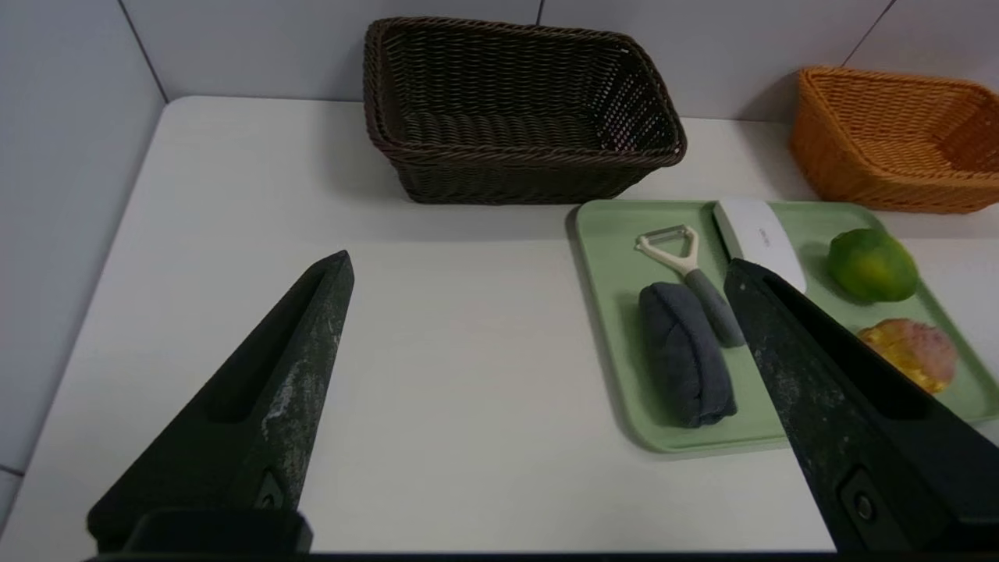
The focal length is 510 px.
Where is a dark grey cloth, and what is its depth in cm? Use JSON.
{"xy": [688, 369], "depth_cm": 39.0}
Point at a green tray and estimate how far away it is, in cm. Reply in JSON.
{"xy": [612, 221], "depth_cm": 52.1}
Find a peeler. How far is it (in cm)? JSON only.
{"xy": [671, 232], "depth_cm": 52.2}
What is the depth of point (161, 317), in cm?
40.1
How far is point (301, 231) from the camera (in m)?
0.47
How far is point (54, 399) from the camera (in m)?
0.36
